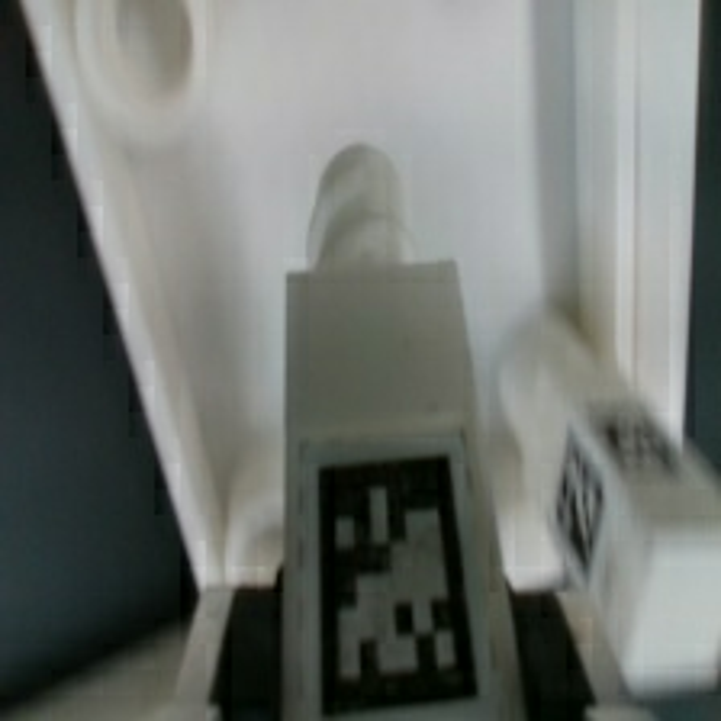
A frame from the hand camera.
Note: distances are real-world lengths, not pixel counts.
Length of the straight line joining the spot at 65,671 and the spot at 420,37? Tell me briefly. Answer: Roughly 21.4 cm in a straight line.
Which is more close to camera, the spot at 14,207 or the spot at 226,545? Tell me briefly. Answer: The spot at 14,207, it seems.
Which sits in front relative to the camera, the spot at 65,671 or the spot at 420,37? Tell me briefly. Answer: It looks like the spot at 420,37 is nearer.
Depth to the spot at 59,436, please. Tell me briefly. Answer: The camera is 19.8 cm from the spot at 59,436.
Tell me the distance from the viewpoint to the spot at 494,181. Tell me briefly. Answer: 20.0 cm.
